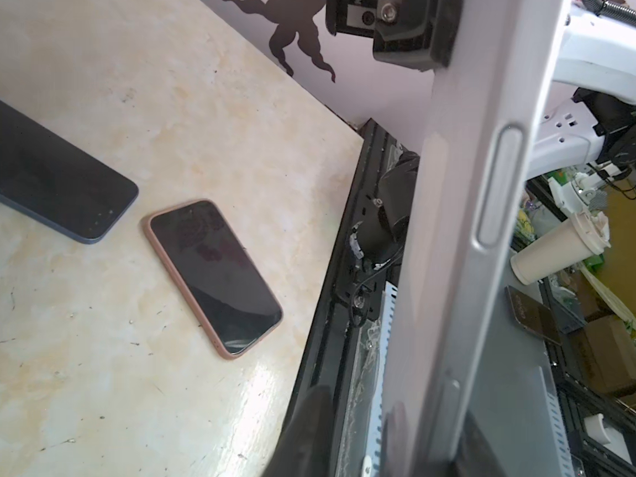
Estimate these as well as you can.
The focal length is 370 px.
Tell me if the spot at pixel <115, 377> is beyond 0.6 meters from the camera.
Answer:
no
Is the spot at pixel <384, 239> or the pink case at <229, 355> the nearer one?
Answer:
The pink case at <229, 355> sits closer.
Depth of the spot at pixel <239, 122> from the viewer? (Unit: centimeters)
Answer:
Around 52.9 centimeters.
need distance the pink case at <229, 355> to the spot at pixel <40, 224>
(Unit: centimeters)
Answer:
approx 18.3 centimeters
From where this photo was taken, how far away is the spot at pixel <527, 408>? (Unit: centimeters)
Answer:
About 58.2 centimeters.
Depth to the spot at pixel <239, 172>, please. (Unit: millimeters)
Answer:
Roughly 485 millimeters from the viewpoint.
